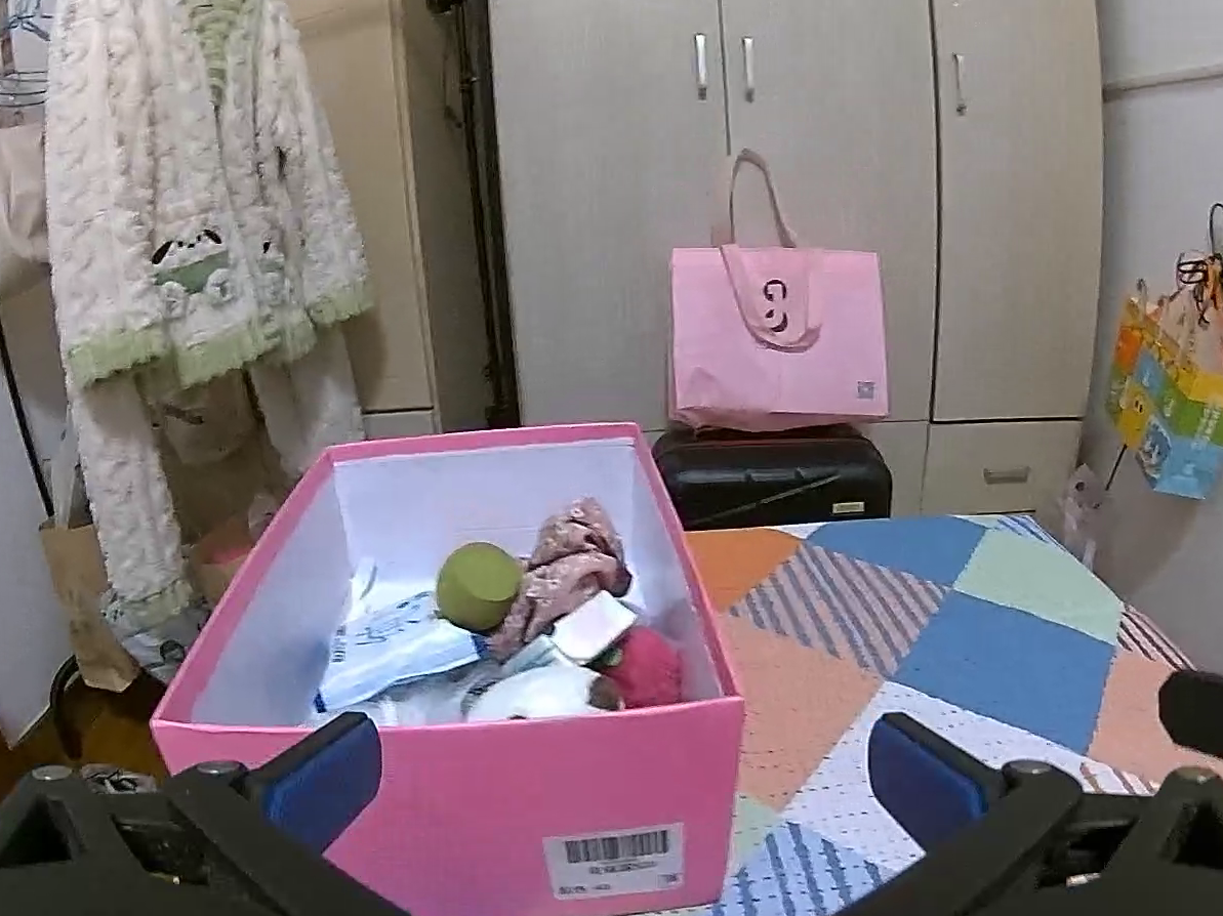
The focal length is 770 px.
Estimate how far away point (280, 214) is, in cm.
101.4
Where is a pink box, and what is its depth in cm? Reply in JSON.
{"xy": [444, 812], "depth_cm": 24.1}
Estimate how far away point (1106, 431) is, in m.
1.196
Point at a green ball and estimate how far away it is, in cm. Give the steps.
Location: (477, 587)
Endpoints: (454, 624), (500, 547)
Apparent size = sqrt((500 - 454)^2 + (624 - 547)^2) = 90 px
Physical size: about 4.3 cm
Distance = focal length * physical size / apparent size = 770 * 4.3 / 90 = 36.8 cm
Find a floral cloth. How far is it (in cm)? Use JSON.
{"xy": [571, 565], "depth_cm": 35.4}
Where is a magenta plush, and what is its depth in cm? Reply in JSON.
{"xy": [646, 673], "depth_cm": 35.5}
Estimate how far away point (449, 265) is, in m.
1.309
